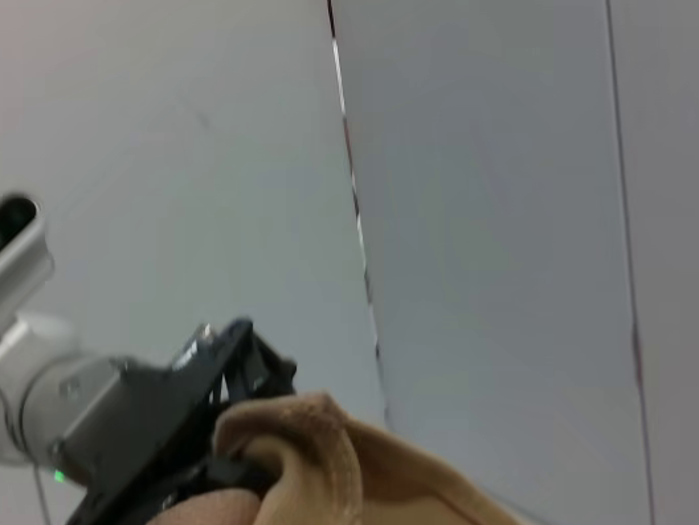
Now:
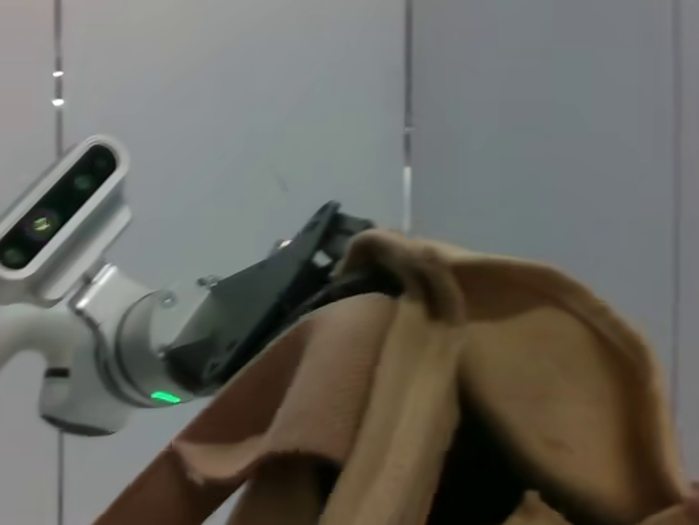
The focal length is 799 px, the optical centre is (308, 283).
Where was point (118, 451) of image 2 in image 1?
hidden
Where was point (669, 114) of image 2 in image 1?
[598, 2]
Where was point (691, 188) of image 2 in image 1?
[630, 83]
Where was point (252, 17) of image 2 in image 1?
out of view
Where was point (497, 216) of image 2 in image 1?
[436, 128]
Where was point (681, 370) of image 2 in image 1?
[639, 275]
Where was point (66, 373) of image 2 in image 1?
out of view
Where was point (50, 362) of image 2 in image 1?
out of view
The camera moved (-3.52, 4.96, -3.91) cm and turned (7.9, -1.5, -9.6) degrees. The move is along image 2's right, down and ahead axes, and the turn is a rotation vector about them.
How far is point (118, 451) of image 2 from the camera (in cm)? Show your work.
In image 1: hidden, so can't triangulate
Depth ≈ 85.9 cm
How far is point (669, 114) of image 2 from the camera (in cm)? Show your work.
In image 1: (598, 2)
Lens distortion: small
With the camera's turn undone = (598, 2) rotated by (-7.9, 1.5, 9.6) degrees = (645, 170)
Parallax in y = 170 − 114 = 56 px
Pixels from centre = 170 − 283 = -113 px
Depth = (focal length × move down − pixels from centre × move ahead) / parallax = (799 × 4.96 − (-113) × (-3.91)) / 56 = (3963.04 − 441.83) / 56 = 3521.21 / 56 = 62.9 cm
